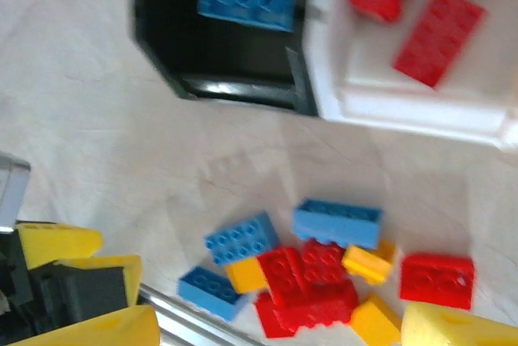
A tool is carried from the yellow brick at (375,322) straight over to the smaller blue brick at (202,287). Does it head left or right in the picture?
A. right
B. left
B
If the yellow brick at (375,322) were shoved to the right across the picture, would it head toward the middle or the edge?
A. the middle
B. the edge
B
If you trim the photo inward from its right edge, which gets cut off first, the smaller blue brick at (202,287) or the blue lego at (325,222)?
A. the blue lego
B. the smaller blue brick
A
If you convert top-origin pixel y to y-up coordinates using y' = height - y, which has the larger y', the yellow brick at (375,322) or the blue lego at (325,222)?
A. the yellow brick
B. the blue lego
B
